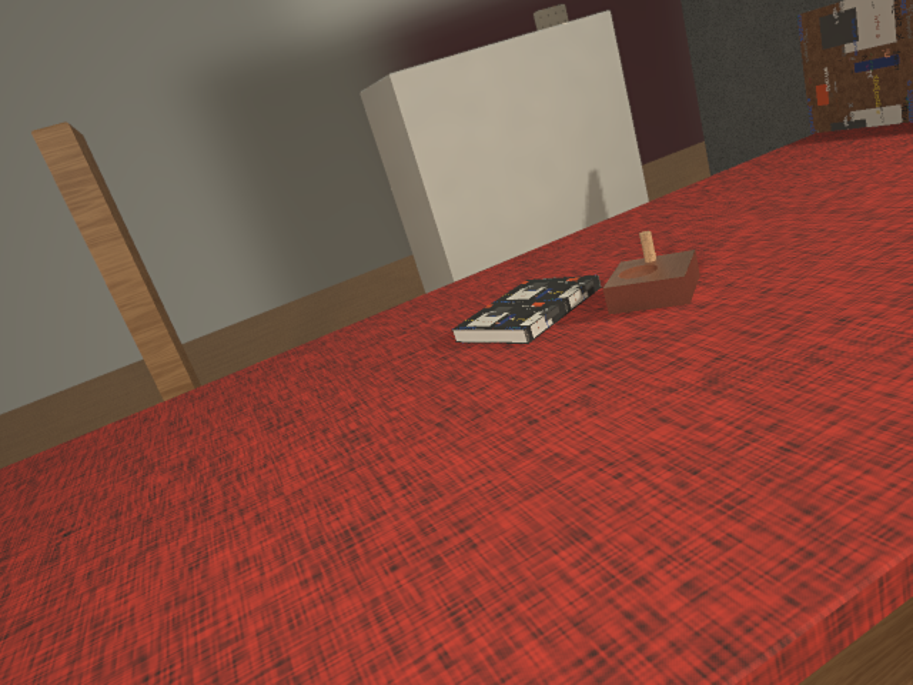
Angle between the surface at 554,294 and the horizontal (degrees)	0 degrees
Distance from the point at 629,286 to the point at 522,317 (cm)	13.0 centimeters
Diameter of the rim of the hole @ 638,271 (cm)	4.5 centimeters
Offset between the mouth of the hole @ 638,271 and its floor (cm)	0.6 centimeters
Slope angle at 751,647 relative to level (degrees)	0 degrees
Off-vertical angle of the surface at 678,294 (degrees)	0 degrees
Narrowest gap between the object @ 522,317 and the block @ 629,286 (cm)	3.5 centimeters
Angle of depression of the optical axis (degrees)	18 degrees
